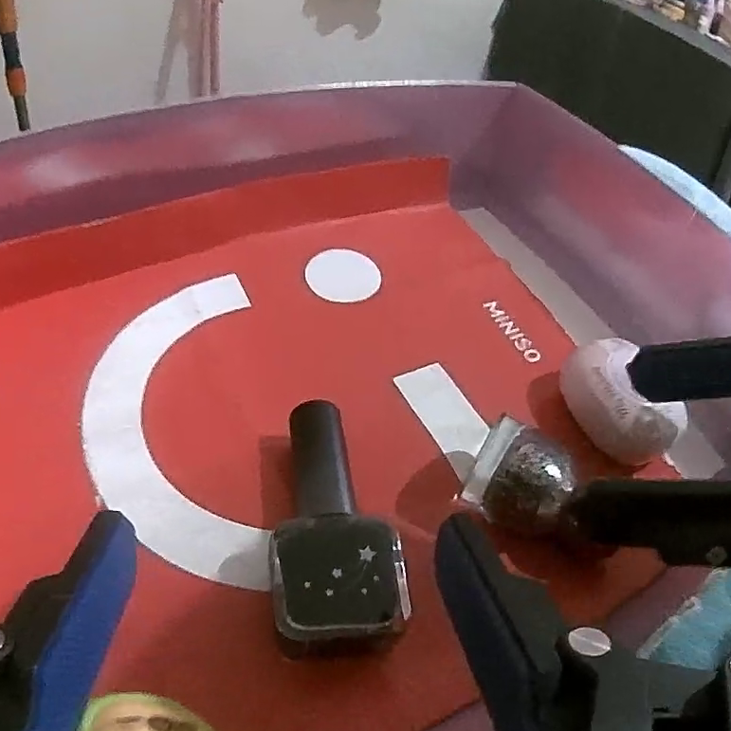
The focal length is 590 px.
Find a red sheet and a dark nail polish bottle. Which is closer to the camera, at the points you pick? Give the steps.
Red sheet: at (15, 322), depth ≈ 21.5 cm
Dark nail polish bottle: at (337, 562), depth ≈ 14.0 cm
Comparison: 14.0 < 21.5
Closer: dark nail polish bottle
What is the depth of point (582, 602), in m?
0.15
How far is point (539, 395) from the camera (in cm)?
20.7
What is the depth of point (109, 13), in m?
0.92
